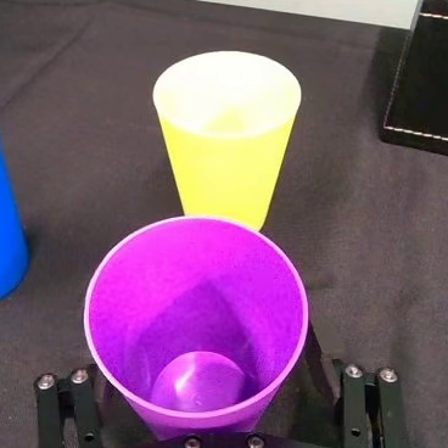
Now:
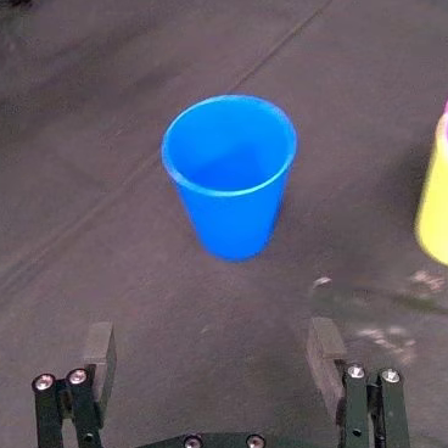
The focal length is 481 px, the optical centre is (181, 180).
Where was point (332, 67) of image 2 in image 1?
[88, 86]
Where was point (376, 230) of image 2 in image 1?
hidden
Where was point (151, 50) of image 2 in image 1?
out of view
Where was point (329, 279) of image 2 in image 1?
hidden
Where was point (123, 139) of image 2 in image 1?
out of view
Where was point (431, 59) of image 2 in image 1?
hidden
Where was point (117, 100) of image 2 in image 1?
out of view
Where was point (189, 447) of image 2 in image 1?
on the gripper
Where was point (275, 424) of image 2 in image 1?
out of view
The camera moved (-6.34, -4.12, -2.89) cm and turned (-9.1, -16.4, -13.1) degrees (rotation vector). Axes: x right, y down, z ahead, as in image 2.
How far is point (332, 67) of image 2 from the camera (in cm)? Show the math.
In image 1: (88, 86)
Lens distortion: small
With the camera's turn undone = (88, 86) rotated by (9.1, 16.4, 13.1) degrees = (259, 1)
Disparity in x = 259 - 332 = -73 px
Pixels from centre = 259 - 181 = 78 px
Depth = (focal length · move right - pixels from centre · move ahead) / disparity = (481 · (-6.34) - 78 · (-2.89)) / (-73) = (-3049.54 - (-225.42)) / (-73) = -2824.12 / (-73) = 38.7 cm
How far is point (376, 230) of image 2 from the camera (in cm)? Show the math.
In image 1: hidden, so can't triangulate
Depth by eye ≈ 28.8 cm
